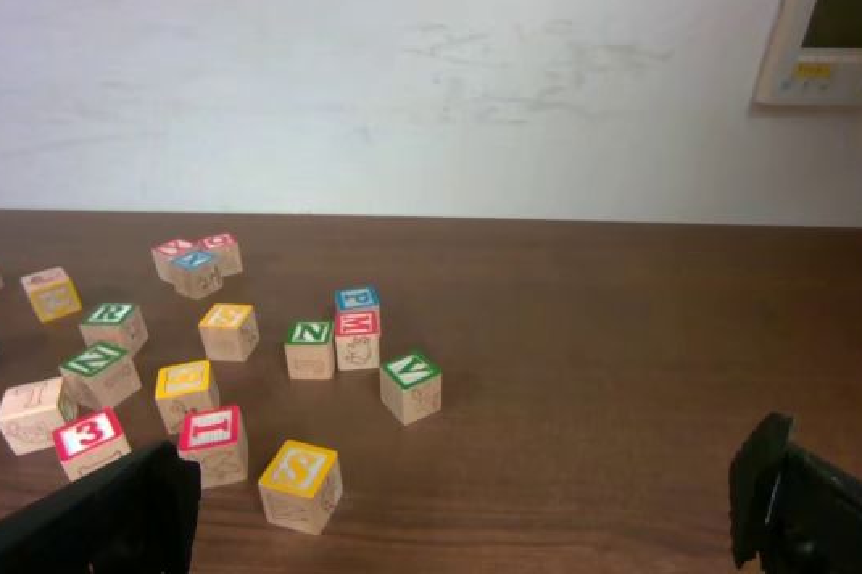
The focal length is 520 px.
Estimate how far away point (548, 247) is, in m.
0.562
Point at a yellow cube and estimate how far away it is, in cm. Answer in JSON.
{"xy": [50, 291], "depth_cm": 42.1}
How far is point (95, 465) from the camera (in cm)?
27.8
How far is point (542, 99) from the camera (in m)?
0.559
